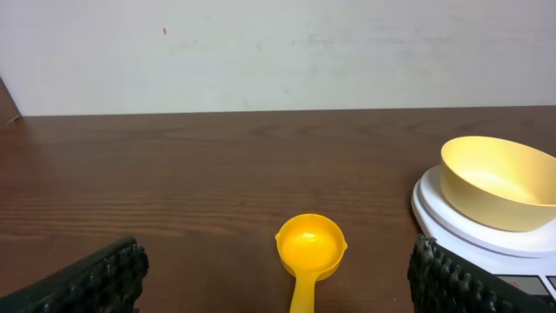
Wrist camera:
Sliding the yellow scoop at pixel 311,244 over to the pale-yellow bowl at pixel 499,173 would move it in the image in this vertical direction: up.
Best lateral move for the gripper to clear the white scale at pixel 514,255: left.
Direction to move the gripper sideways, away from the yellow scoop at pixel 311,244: left.
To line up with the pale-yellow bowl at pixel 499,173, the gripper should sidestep right.
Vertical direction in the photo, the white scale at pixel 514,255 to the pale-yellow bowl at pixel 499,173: up.
